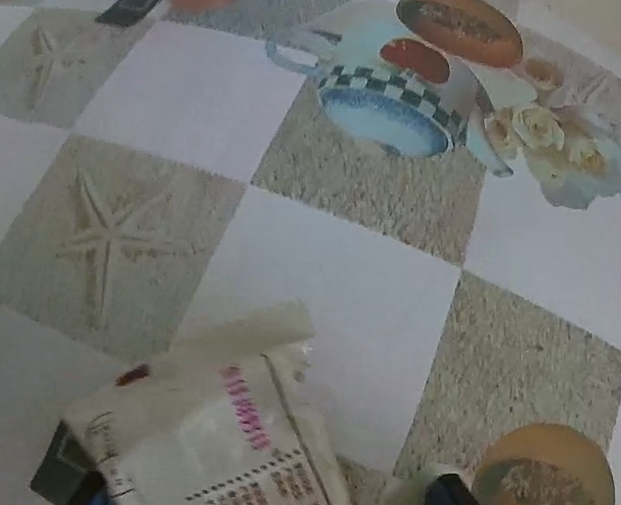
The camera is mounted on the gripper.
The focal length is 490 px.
- I need to know: is pixel (43, 13) nearer the camera than the white snack pouch seen at (244, 501) is?
1) Yes 2) No
- 2
- what is distance of pixel (15, 77) to the camera
1) 161 mm 2) 397 mm 3) 623 mm 4) 252 mm
- 1
- Checking: how far is pixel (600, 179) from my camera right now?
1) 39 mm 2) 79 mm 3) 160 mm 4) 19 mm
- 3
- Which one is farther, camera-wise: pixel (134, 0) or pixel (298, 237)?
1) pixel (298, 237) 2) pixel (134, 0)
- 2
- Need to know the nearer one: pixel (385, 360) or pixel (22, 138).
1) pixel (22, 138) 2) pixel (385, 360)
- 2
